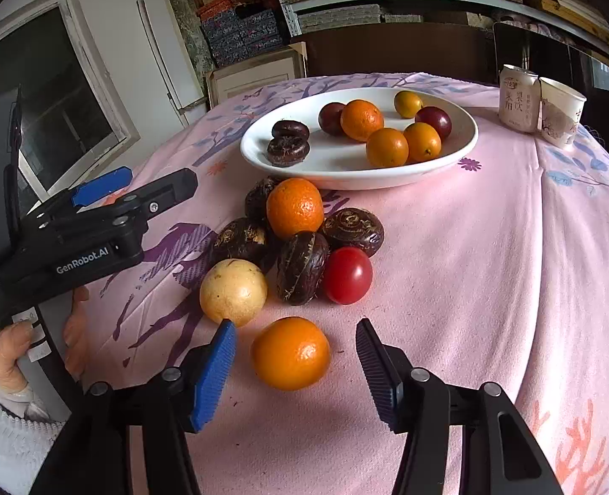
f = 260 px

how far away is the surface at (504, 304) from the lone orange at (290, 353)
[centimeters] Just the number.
12.3
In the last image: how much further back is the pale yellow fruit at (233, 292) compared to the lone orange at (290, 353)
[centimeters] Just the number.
3.5
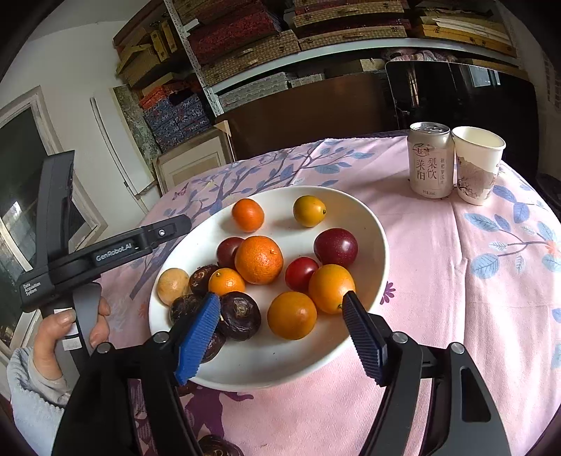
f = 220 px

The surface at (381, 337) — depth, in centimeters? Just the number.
7.3
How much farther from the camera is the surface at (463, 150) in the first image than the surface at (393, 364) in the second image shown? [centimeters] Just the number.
10.4
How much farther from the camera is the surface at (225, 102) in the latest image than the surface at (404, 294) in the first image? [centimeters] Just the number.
87.5
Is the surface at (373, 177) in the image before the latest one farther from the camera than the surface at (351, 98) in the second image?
no
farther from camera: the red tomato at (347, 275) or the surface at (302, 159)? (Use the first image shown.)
surface at (302, 159)
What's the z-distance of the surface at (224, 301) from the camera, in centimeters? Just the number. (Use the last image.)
16.5
